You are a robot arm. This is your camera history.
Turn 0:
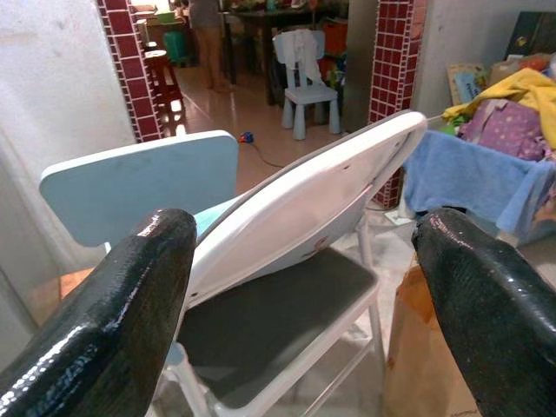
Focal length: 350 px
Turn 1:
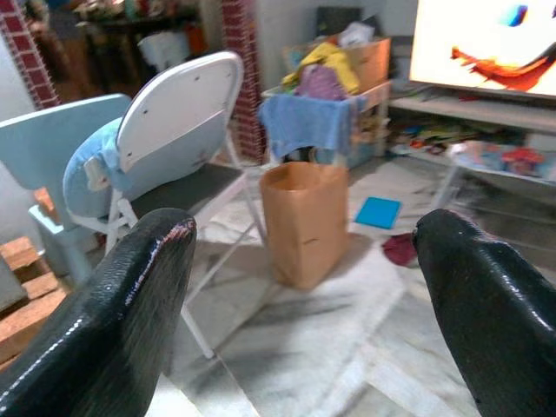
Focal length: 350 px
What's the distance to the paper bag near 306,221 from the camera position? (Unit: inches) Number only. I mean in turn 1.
40.9

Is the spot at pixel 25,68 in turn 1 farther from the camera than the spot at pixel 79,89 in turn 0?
Yes

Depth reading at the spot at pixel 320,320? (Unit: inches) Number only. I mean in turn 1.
40.8

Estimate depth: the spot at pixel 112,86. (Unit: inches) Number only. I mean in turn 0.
35.2

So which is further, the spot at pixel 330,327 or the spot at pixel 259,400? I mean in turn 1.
spot at pixel 330,327

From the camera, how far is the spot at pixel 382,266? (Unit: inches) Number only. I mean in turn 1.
47.0

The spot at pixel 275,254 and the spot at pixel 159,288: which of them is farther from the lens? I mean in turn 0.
spot at pixel 275,254

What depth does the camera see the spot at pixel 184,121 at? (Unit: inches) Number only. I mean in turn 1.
31.8

